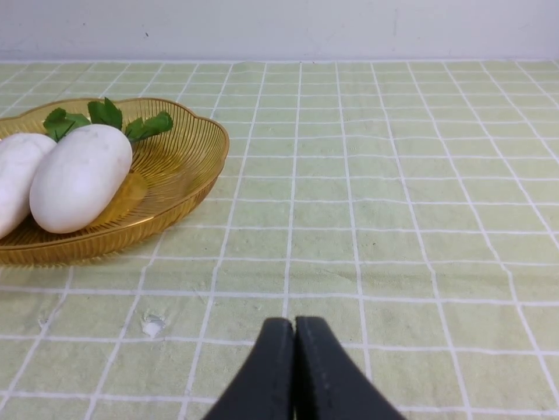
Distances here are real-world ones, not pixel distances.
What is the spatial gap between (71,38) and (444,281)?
25.97 inches

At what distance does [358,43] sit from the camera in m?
0.768

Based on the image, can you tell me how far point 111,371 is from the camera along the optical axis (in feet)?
0.993

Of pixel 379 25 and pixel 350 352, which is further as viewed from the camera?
pixel 379 25

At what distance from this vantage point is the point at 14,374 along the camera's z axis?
30.2 centimetres

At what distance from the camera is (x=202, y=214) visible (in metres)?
0.437

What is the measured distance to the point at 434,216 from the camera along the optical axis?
0.432 m

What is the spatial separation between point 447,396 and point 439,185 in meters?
0.229

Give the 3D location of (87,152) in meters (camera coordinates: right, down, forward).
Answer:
(-0.153, -0.046, 0.422)

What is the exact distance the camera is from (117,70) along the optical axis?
75.6 cm

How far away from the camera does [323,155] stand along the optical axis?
527mm

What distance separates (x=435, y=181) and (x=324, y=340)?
0.405 metres

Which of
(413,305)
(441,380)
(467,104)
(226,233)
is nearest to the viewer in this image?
(441,380)

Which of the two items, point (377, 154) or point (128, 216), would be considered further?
point (377, 154)

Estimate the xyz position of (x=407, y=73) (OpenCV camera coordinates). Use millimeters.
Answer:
(175, -186, 724)

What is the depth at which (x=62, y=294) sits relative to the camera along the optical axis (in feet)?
1.169

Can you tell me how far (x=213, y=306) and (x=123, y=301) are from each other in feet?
0.199

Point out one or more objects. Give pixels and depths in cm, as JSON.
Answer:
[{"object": "amber plate", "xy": [173, 169], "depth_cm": 49.7}]
